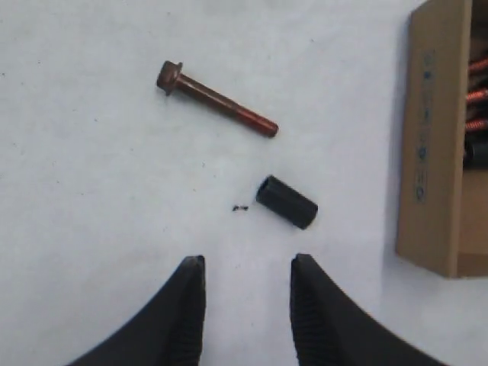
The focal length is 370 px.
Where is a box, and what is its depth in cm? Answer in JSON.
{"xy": [431, 152], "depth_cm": 20.7}
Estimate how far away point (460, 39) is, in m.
0.188
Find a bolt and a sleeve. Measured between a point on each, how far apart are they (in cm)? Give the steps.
Bolt: at (216, 100), depth: about 21.2 cm
Sleeve: at (286, 202), depth: about 21.7 cm
Difference across the image: about 7.1 cm
Depth difference = 21.7 - 21.2 = 0.5 cm
Total distance = sqrt(difference across the image^2 + depth difference^2) = sqrt(7.1^2 + 0.5^2) = 7.1 cm
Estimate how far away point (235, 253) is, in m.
0.224
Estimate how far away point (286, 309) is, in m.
0.231
